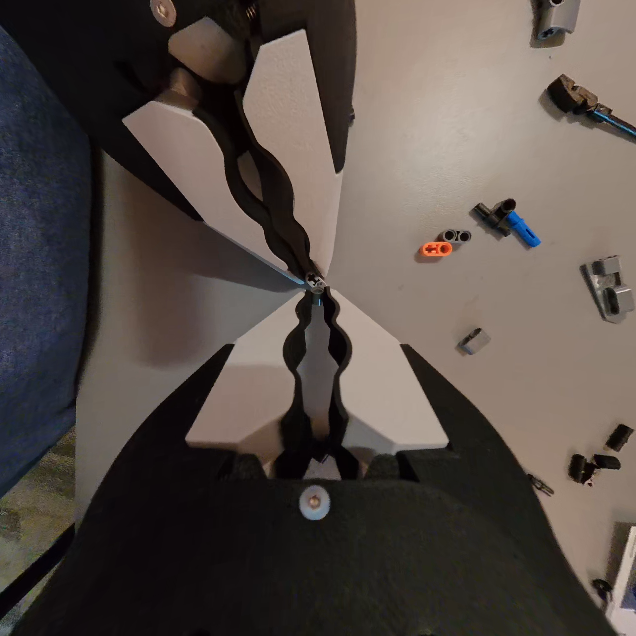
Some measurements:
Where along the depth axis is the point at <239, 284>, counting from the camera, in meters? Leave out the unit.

0.170

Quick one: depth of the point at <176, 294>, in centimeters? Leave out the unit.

17.5

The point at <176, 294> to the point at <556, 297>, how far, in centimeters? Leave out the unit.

23.0

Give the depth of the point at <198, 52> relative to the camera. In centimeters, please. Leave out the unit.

9.0

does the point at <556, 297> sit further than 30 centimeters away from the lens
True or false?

False

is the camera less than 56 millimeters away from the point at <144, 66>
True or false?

False

